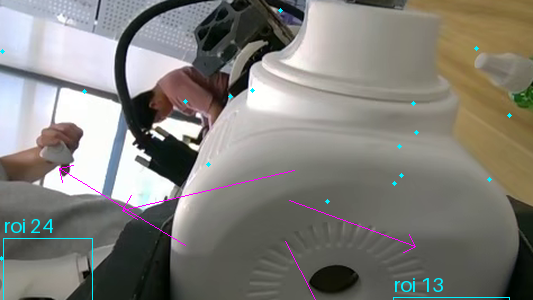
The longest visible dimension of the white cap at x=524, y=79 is 1.6 inches.
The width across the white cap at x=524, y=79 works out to 1.0 inches.
